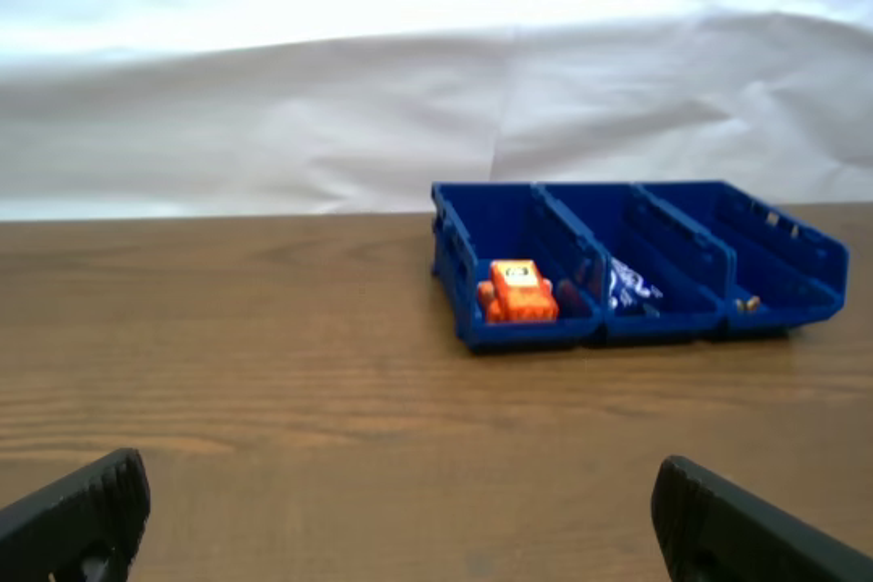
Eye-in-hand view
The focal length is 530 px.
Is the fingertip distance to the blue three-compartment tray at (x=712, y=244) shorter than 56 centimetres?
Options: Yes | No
Yes
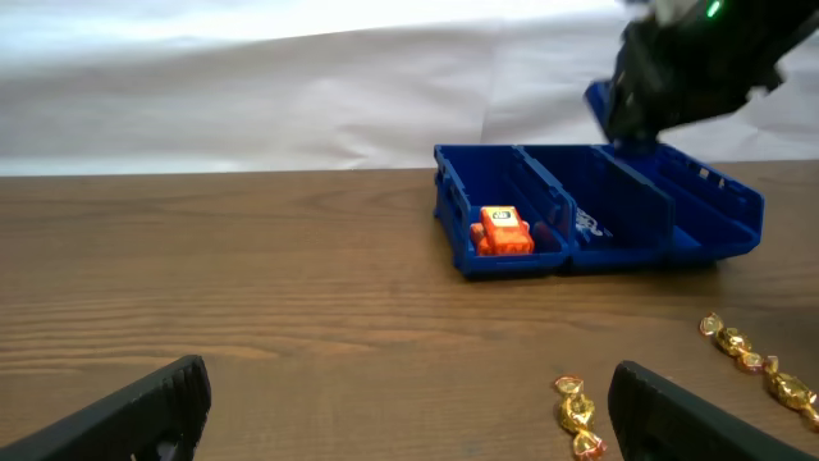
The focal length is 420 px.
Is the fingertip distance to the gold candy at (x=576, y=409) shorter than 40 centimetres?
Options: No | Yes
Yes
